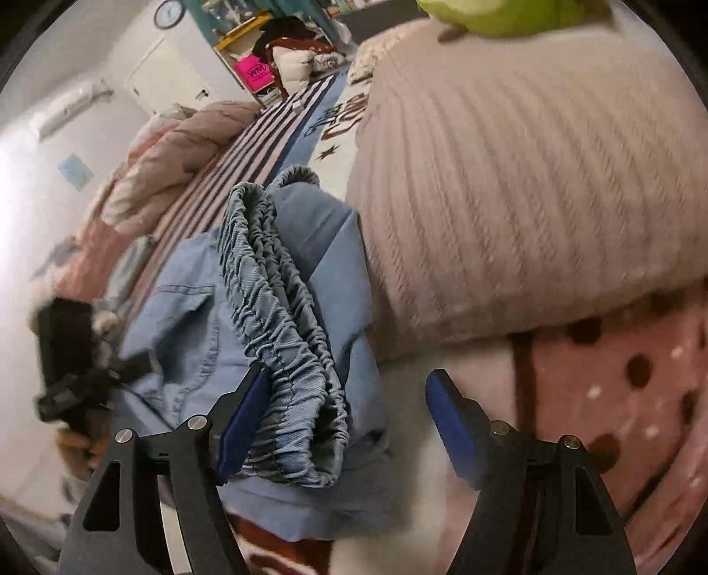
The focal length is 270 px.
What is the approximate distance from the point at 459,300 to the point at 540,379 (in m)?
0.06

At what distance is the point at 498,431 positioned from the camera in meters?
0.07

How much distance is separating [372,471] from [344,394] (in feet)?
0.13

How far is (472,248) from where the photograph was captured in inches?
3.49

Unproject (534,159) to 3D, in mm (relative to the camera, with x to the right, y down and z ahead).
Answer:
(67, -51, 71)

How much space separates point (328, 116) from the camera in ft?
1.58

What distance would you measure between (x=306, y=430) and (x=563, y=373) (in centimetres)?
11.4

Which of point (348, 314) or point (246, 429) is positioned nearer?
point (246, 429)

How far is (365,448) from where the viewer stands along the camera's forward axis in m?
0.10

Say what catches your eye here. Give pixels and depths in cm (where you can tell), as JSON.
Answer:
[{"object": "dotted pink cover", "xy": [620, 398]}, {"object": "pants", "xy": [213, 319]}, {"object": "pink ribbed pillow", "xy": [531, 186], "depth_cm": 7.3}]

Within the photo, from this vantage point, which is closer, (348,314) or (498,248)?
(498,248)

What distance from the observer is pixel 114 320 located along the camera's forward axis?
39.0 centimetres

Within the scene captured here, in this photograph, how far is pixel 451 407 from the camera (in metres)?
0.08

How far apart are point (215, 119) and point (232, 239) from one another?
3.448 feet

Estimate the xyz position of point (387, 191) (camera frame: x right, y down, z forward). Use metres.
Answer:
(0.017, -0.047, 0.110)

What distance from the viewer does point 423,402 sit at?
4.70 inches

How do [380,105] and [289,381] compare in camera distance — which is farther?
[380,105]

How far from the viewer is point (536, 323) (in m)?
0.09
